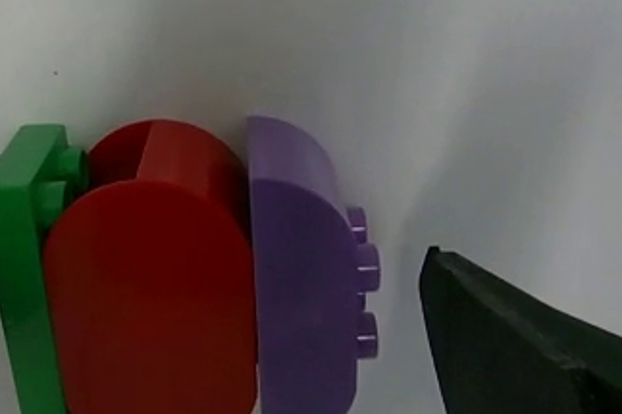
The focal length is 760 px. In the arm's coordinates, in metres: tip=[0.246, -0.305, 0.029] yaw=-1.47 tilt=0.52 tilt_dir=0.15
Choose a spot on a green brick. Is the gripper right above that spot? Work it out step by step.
Green brick: at (39, 172)
Spot straight below the gripper: (202, 266)
Offset right in the image ≈ -0.029 m
Offset up in the image ≈ 0.021 m
Image right, in the arm's axes = (cos(yaw), sin(yaw)) = (cos(-1.47), sin(-1.47)) = (0.101, -0.995)
Image up, in the arm's axes = (-sin(yaw), cos(yaw)) = (0.995, 0.101)
Move = offset right × image right + offset up × image up = -0.029 × (0.101, -0.995) + 0.021 × (0.995, 0.101) = (0.018, 0.031) m
Goal = tip + move = (0.246, -0.305) + (0.018, 0.031) = (0.264, -0.274) m
Length of the move = √(0.018² + 0.031²) = 0.036 m
Lined up (within 0.02 m)? 0.036 ≥ 0.02, so no
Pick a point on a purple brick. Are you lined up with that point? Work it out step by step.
Purple brick: at (316, 258)
Spot straight below the gripper: (202, 266)
Offset right in the image ≈ 0.022 m
Offset up in the image ≈ 0.008 m
Image right, in the arm's axes = (cos(yaw), sin(yaw)) = (cos(-1.47), sin(-1.47)) = (0.101, -0.995)
Image up, in the arm's axes = (-sin(yaw), cos(yaw)) = (0.995, 0.101)
Move = offset right × image right + offset up × image up = 0.022 × (0.101, -0.995) + 0.008 × (0.995, 0.101) = (0.010, -0.021) m
Goal = tip + move = (0.246, -0.305) + (0.010, -0.021) = (0.256, -0.326) m
Length of the move = √(0.010² + (-0.021)²) = 0.023 m
Lined up (within 0.02 m)? 0.023 ≥ 0.02, so no
